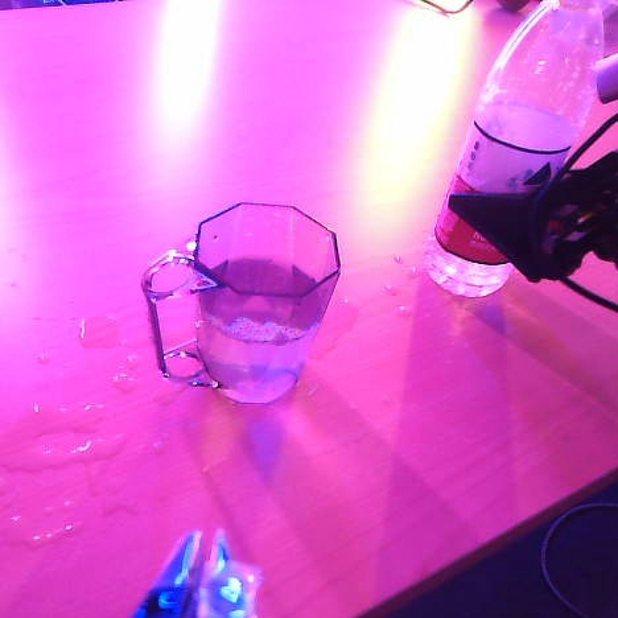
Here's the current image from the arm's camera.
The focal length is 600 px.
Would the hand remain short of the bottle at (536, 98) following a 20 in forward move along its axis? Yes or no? no
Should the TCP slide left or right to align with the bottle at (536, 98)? right
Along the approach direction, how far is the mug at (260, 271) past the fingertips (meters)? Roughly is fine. roughly 0.28 m
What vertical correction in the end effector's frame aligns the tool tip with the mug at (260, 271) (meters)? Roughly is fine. 0.08 m down
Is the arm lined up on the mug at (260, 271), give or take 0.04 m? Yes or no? no
